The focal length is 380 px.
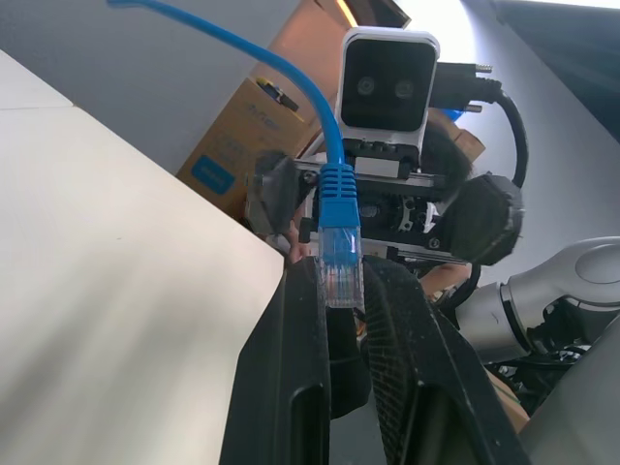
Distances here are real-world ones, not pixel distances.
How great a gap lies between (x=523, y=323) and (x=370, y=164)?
203mm

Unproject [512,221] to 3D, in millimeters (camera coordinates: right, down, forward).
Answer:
(61, -4, 115)

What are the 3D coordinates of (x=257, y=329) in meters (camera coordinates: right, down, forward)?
(-0.010, 0.017, 0.069)

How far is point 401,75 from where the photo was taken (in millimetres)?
164

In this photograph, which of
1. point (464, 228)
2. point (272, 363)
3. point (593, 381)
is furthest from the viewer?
point (593, 381)

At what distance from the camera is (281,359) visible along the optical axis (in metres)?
0.06

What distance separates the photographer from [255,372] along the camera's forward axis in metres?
0.06

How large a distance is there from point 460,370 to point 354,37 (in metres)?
0.14

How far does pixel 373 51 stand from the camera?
0.16m

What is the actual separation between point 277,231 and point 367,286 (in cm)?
5.7

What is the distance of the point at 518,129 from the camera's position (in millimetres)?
172

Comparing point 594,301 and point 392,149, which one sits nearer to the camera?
point 392,149

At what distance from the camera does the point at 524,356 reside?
0.30 meters

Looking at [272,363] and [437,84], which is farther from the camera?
[437,84]

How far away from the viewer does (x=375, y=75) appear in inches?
6.53

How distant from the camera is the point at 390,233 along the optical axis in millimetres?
181

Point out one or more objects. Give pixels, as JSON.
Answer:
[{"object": "blue cable", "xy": [338, 194]}]

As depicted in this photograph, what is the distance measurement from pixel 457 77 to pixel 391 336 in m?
0.15
